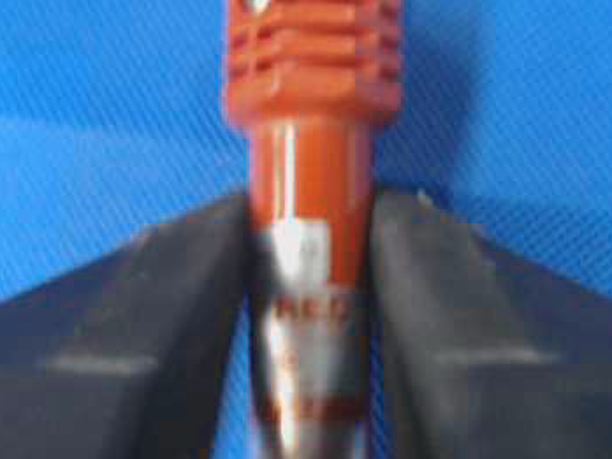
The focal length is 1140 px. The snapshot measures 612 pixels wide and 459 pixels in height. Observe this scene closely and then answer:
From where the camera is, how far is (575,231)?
0.495 ft

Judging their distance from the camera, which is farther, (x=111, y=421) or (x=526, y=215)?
(x=526, y=215)

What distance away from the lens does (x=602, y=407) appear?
0.078 meters

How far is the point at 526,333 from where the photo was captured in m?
0.092

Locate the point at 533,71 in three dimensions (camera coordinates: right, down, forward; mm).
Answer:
(31, -21, 153)

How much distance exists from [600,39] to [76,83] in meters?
0.072

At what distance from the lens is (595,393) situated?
79 mm

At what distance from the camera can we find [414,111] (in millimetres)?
155

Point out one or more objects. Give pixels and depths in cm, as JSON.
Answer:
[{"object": "soldering iron", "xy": [312, 44], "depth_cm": 14.7}]

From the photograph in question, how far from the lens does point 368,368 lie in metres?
0.149

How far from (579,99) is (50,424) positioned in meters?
0.097

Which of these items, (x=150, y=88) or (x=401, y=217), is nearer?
(x=401, y=217)

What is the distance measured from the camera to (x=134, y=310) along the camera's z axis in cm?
9.9

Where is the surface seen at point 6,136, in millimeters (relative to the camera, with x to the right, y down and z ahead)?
(-42, -13, 161)

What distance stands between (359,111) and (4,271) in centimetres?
5.6

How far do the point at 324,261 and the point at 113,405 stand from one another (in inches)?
2.75

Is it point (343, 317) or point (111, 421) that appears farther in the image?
point (343, 317)

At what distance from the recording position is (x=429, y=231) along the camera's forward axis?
4.96 inches
